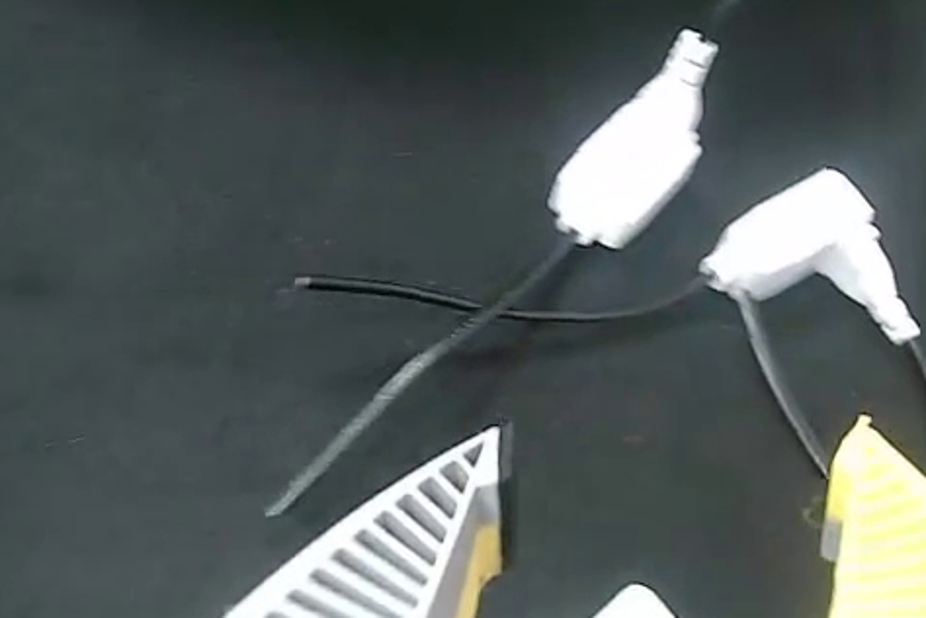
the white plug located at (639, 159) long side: 2.6 inches
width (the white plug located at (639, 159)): 1.3 inches
